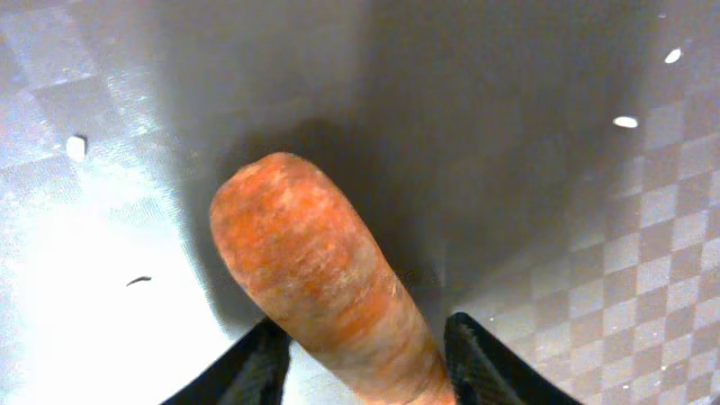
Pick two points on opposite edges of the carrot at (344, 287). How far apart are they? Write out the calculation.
Physical size ≈ 2.4 cm
Opposite edges: (286, 329), (384, 260)
Size in the image = √((384 - 286)² + (329 - 260)²) = 120 px
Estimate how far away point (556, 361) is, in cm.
12.3
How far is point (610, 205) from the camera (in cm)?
10.6
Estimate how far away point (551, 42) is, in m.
0.09
